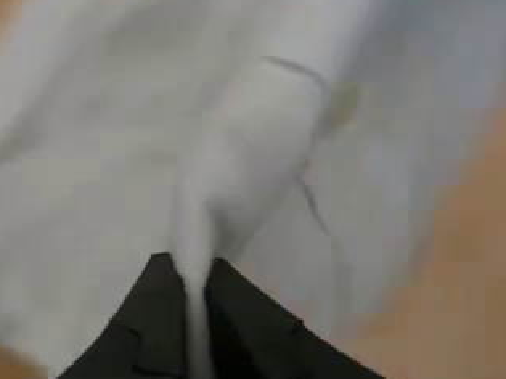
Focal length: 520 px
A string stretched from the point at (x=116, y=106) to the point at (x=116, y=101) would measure 0.1 inches.
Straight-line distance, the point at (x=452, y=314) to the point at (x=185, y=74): 8.3 inches.
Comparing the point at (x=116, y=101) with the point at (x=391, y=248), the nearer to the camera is the point at (x=116, y=101).
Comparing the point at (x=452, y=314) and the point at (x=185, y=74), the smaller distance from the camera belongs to the point at (x=185, y=74).
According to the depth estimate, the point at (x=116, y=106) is 10.5 inches from the camera.
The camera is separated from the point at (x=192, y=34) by 11.6 inches.
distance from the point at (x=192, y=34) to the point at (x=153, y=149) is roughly 2.9 inches
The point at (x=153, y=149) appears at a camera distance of 10.5 inches.
